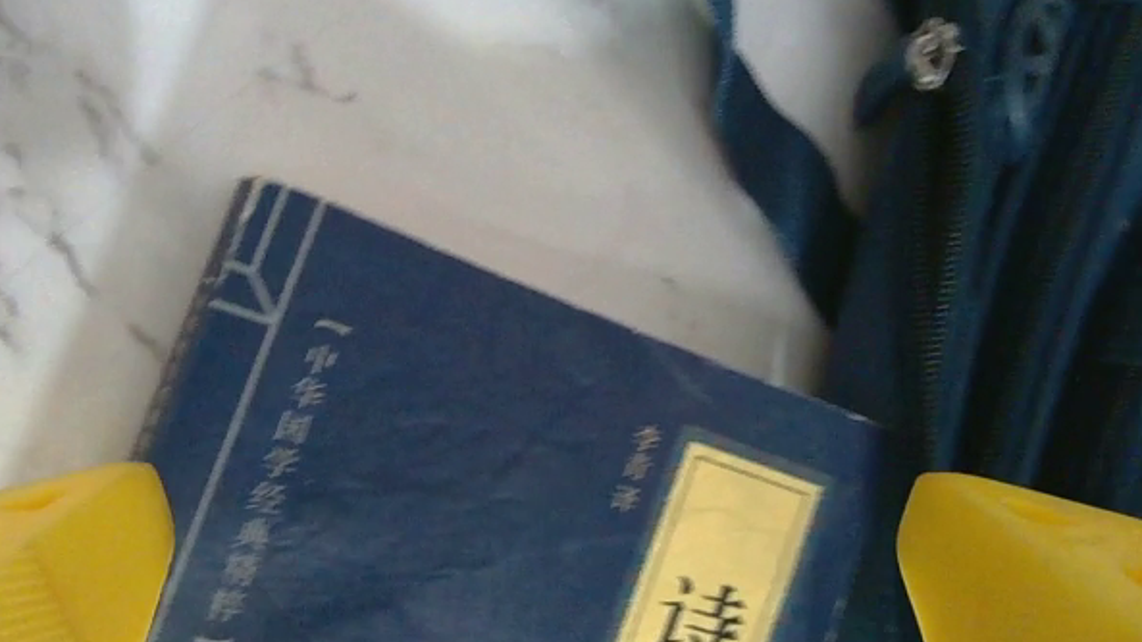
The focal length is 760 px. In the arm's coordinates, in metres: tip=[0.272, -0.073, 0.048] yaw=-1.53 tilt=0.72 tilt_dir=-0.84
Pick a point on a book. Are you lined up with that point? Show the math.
Book: pixel (472, 567)
Going straight down, the gripper lands at: (441, 454)
Offset right in the picture ≈ 0.005 m
Offset up in the picture ≈ -0.019 m
Picture right, in the arm's axes = (cos(yaw), sin(yaw)) = (cos(-1.53), sin(-1.53)) = (0.041, -0.999)
Picture up, in the arm's axes = (-sin(yaw), cos(yaw)) = (0.999, 0.041)
Move = offset right × picture right + offset up × picture up = 0.005 × (0.041, -0.999) + (-0.019) × (0.999, 0.041) = (-0.019, -0.006) m
Target = tip + move = (0.272, -0.073) + (-0.019, -0.006) = (0.253, -0.079) m
Length of the move = √((-0.019)² + (-0.006)²) = 0.01992 m
Lined up (within 0.02 m)? 0.01992 < 0.02, so yes
